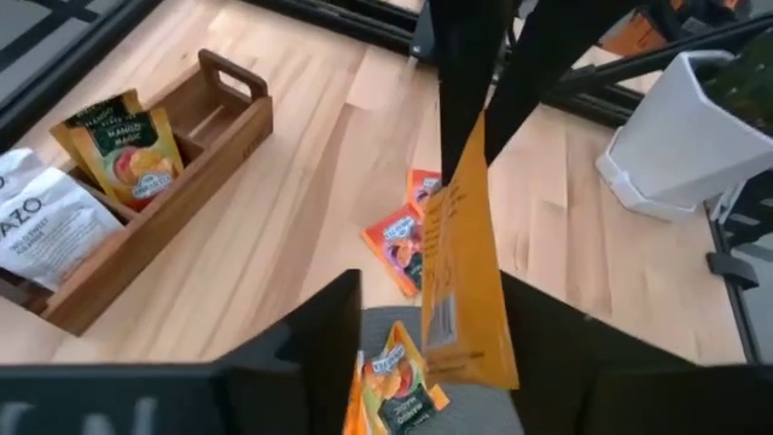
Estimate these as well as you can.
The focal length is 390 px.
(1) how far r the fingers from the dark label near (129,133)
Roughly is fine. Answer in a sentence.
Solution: The dark label near (129,133) lies roughly 30 cm from the fingertips.
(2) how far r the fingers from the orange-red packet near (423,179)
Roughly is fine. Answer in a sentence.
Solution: The orange-red packet near (423,179) lies roughly 31 cm from the fingertips.
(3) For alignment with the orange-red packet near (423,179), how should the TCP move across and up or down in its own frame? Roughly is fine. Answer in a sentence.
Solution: To center the orange-red packet near (423,179) on the tool axis, the gripper moves 2 cm right and 4 cm down.
